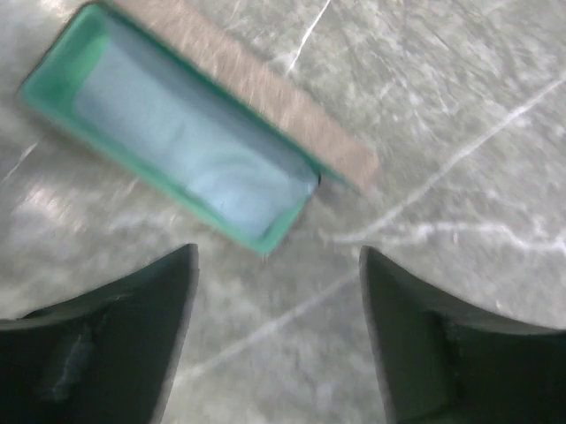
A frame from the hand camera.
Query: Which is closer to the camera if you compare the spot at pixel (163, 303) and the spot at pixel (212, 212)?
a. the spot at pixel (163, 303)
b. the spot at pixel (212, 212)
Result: a. the spot at pixel (163, 303)
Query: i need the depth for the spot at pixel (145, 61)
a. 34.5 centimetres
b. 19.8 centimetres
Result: b. 19.8 centimetres
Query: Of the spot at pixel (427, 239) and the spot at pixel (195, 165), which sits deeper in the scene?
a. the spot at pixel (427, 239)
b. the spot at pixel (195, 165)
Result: a. the spot at pixel (427, 239)
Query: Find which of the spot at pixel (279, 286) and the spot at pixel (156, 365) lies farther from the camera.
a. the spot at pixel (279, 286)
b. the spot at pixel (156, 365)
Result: a. the spot at pixel (279, 286)
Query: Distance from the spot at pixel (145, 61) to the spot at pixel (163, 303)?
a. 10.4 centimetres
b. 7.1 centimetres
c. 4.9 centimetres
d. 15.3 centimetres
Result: d. 15.3 centimetres
